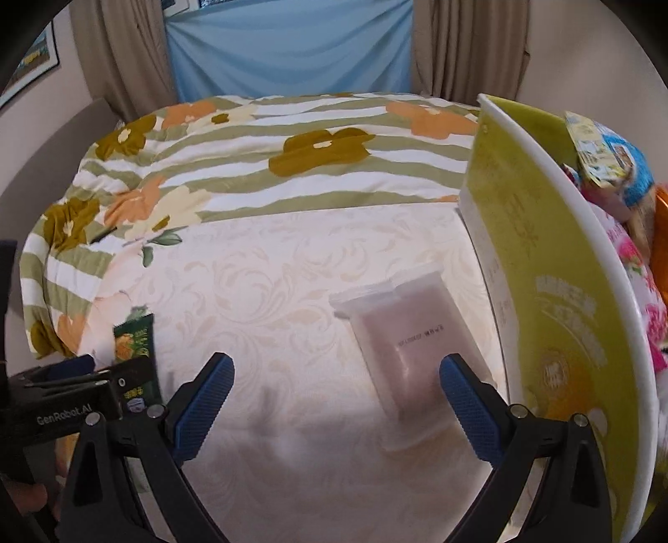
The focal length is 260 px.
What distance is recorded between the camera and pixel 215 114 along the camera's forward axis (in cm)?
75.8

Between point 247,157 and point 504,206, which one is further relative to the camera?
point 247,157

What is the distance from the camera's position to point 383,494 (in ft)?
0.382

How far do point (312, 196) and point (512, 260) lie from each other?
448 mm

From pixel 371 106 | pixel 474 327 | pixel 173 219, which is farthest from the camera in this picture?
pixel 371 106

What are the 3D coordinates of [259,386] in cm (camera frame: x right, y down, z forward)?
(-5.2, 6.8, 15.9)

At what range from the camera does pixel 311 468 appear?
0.421 feet

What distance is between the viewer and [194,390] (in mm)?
79

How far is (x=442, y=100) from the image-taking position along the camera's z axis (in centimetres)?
90.3

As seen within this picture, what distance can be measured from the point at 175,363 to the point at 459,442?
21.3cm

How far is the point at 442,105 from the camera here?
0.863 metres

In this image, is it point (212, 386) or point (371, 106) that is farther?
point (371, 106)

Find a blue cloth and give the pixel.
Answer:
(288, 45)

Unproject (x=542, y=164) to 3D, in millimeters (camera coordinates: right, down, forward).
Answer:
(101, -59, 85)

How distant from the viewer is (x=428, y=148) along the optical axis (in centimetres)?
59.4

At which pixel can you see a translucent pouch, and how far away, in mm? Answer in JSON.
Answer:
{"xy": [413, 342], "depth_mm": 138}

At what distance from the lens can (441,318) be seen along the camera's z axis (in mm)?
150

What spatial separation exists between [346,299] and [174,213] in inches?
22.38

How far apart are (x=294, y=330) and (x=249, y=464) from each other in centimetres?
10.1

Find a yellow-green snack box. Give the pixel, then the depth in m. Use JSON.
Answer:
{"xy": [542, 292], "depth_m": 0.103}
